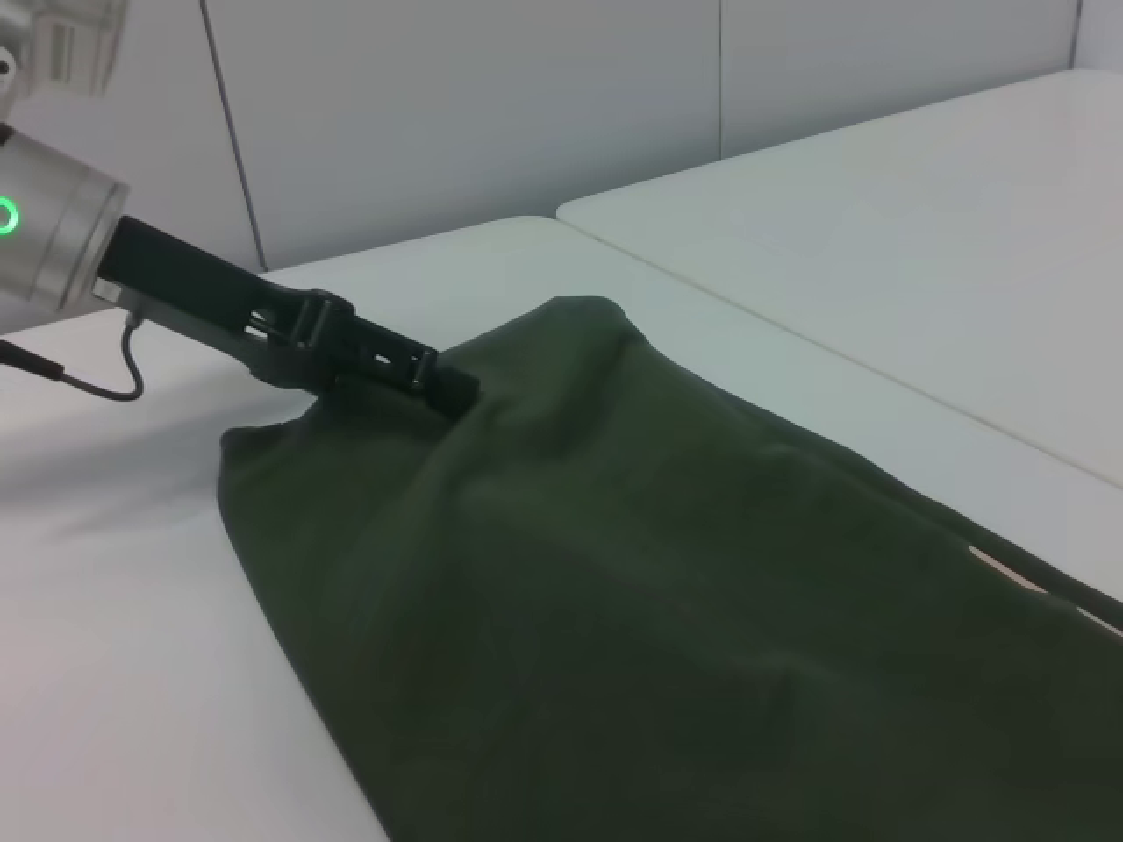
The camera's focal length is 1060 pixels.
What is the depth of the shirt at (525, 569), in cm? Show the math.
Physical size ≈ 29.4 cm
Opposite edges: (244, 569), (1048, 569)
Size in the image = 1048 - 244 = 804 px
Distance = focal length × physical size / size in the image = 1060 × 29.4 / 804 = 38.8 cm
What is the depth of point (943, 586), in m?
0.365
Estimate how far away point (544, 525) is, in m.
0.408
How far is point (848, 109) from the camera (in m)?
0.925
